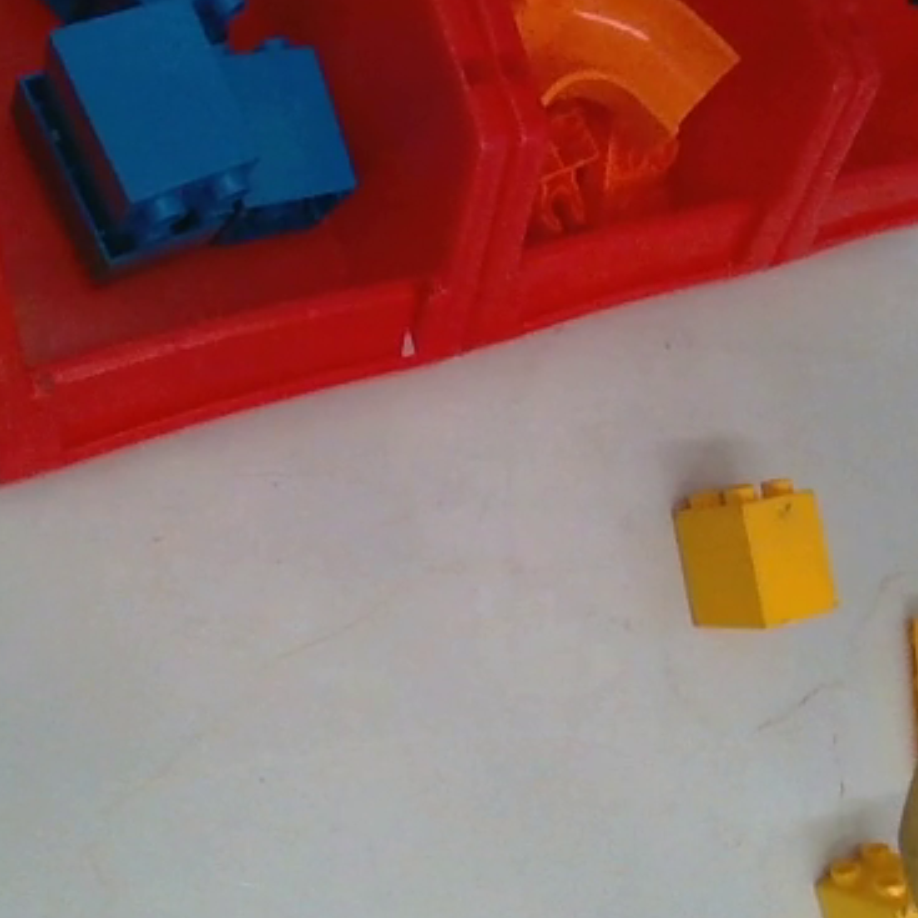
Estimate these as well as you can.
Is the yellow brick at x=757, y=570 narrow enough to go between the gripper's fingers at their full opening of 9 cm?
a: Yes
b: No
a
Does the red tray at x=802, y=120 need to be pushed right or left to be horizontally centred in the photo?
a: right
b: left
b
In the image, does the yellow brick at x=757, y=570 appear up or down from the red tray at x=802, y=120?
a: down
b: up
a
